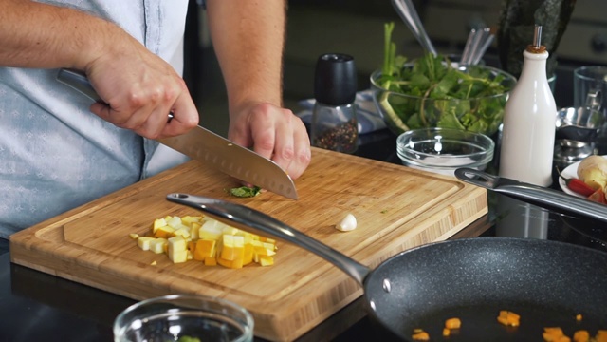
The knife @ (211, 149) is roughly 0.04 m across.
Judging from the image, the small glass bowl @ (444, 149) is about 0.14 m long.
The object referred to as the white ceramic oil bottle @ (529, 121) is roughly 0.21 m long.
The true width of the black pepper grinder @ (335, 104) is 0.06 m.
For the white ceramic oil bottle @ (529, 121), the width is 0.07 m.
